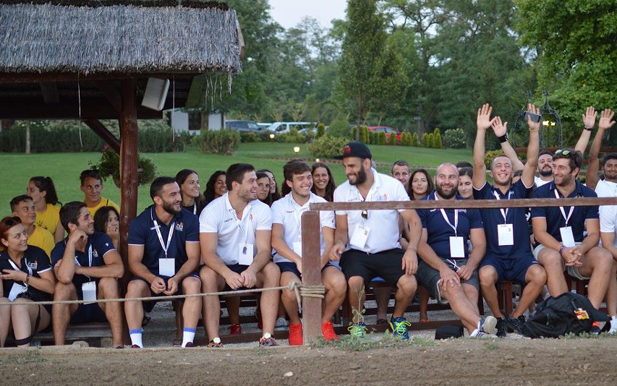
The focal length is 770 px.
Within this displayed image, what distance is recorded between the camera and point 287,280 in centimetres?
691

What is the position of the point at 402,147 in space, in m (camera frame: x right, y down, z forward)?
(5.23, -2.52, 42.61)

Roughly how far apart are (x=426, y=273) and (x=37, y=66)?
12.8ft

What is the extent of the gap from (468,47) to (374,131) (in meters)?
11.3

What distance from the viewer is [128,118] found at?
7703 mm

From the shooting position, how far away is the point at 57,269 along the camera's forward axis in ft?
22.5

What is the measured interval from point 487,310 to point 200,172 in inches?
698

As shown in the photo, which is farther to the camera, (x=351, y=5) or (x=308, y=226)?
(x=351, y=5)

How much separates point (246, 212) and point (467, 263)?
6.98 ft

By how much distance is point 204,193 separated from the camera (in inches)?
365

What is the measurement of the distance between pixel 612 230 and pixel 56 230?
577cm

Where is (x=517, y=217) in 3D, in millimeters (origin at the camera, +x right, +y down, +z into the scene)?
(2012, 240, 7344)

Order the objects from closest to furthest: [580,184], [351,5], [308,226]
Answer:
[308,226], [580,184], [351,5]

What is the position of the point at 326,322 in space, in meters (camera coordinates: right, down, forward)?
(0.16, 1.12, 6.61)

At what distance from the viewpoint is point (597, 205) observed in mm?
6695

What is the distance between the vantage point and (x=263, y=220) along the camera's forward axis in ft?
23.4

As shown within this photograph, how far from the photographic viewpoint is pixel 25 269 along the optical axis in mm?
6894

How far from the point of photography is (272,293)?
679cm

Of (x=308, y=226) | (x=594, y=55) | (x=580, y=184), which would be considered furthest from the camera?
(x=594, y=55)

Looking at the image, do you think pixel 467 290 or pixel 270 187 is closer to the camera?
pixel 467 290

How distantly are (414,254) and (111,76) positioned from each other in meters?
3.18

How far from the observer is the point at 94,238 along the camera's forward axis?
714cm

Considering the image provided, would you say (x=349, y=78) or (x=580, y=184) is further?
(x=349, y=78)
